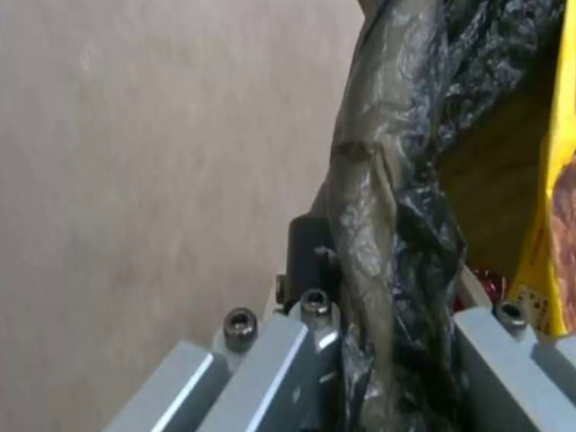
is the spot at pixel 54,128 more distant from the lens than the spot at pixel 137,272 Yes
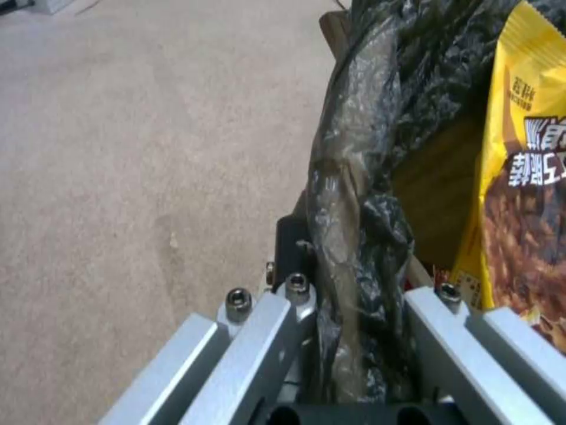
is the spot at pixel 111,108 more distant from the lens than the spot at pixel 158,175 Yes
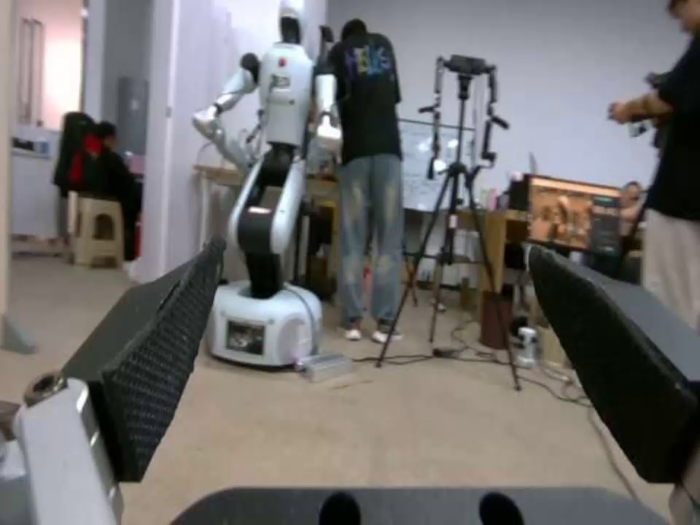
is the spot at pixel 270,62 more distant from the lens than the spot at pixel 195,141 No
